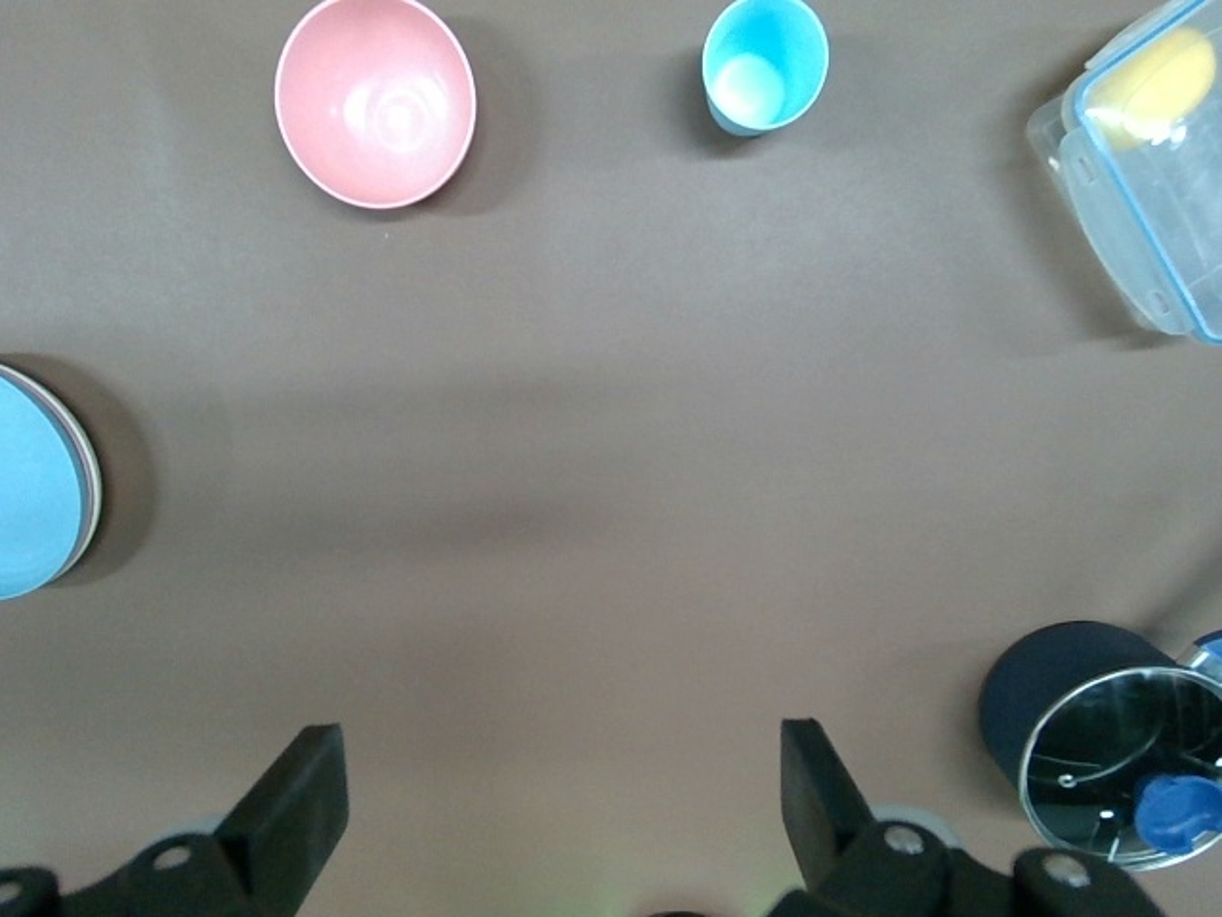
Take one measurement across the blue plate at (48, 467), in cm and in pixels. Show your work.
Real span ≈ 14.8 cm
Edge pixels: (50, 396), (50, 579)
Span in the image = 579 - 396 = 183 px
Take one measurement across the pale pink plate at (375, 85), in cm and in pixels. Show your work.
Real span ≈ 13.4 cm
Edge pixels: (275, 104), (474, 104)
Span in the image = 474 - 275 = 199 px
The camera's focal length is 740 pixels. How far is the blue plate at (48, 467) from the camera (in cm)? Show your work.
Depth = focal length × real span / span in the image = 740 × 14.8 / 183 = 59.8 cm
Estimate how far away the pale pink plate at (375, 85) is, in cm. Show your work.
Depth = focal length × real span / span in the image = 740 × 13.4 / 199 = 49.8 cm
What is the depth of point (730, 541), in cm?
59.5
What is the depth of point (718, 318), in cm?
55.7
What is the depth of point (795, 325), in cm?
55.6
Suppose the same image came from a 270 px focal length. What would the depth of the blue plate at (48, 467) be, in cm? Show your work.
Depth = focal length × real span / span in the image = 270 × 14.8 / 183 = 21.8 cm
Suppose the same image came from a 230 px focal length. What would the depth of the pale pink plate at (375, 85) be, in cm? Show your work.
Depth = focal length × real span / span in the image = 230 × 13.4 / 199 = 15.5 cm
